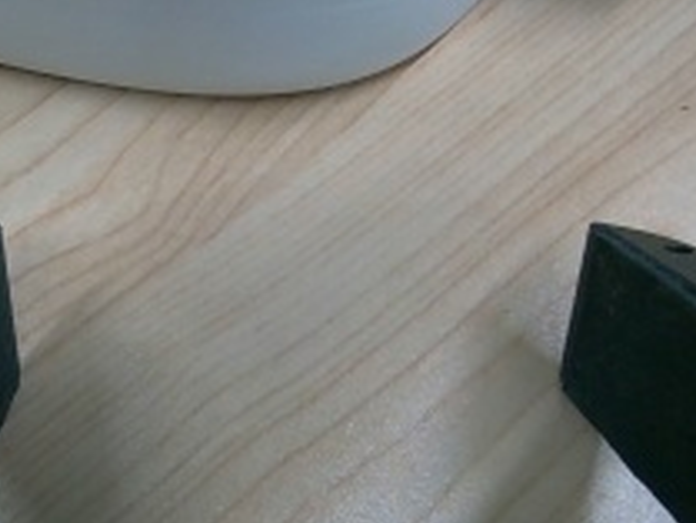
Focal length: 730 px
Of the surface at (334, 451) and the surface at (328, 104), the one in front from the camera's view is the surface at (334, 451).
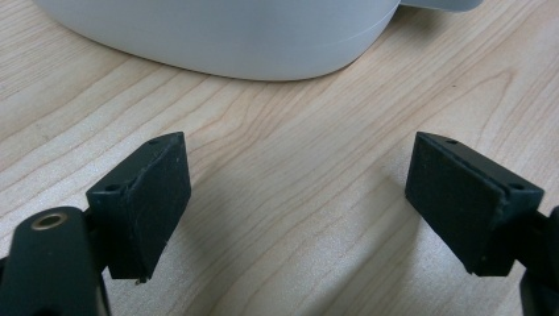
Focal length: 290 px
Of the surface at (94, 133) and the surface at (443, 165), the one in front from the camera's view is the surface at (443, 165).
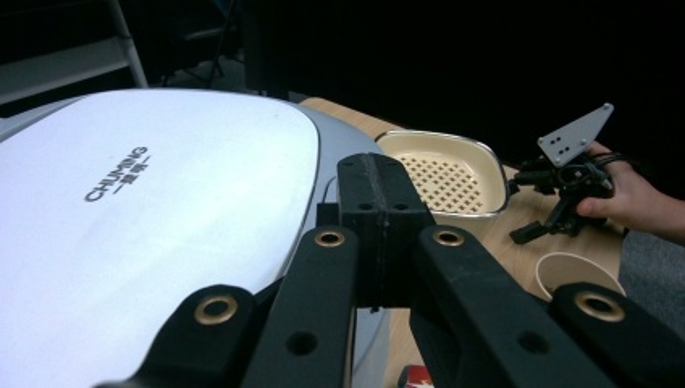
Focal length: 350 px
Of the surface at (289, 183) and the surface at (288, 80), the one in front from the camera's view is the surface at (289, 183).
